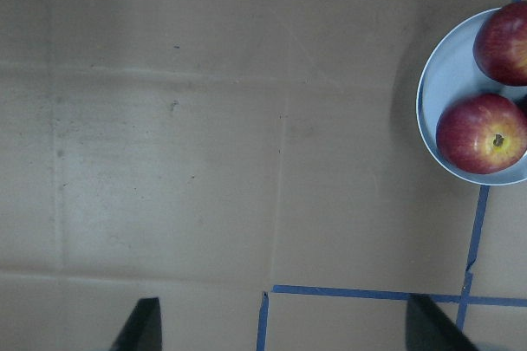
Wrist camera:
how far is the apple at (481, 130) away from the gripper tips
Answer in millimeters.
307 mm.
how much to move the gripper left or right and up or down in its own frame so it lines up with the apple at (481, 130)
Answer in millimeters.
200 mm right, 64 mm up.
